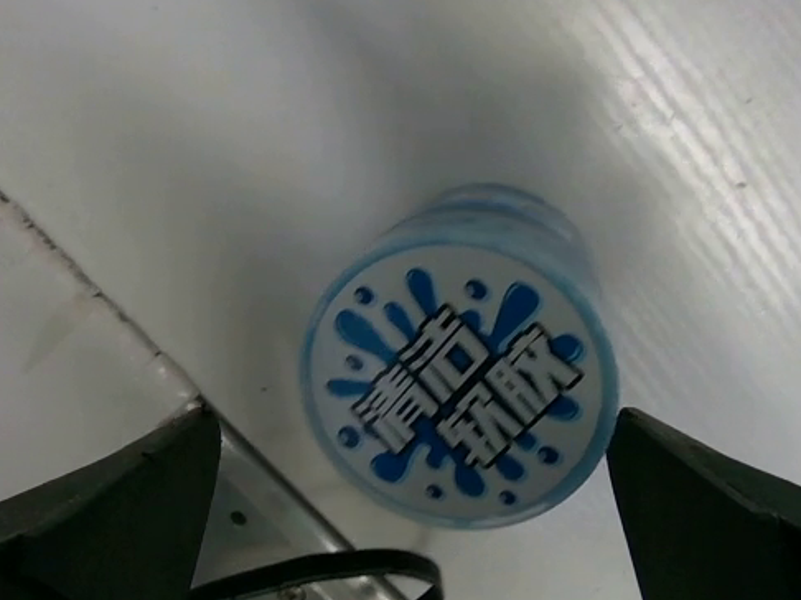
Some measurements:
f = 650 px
Is 7 centimetres more than the distance from the fingertips to the blue-patterned roll seen at column 459, row 363?
A: Yes B: No
A
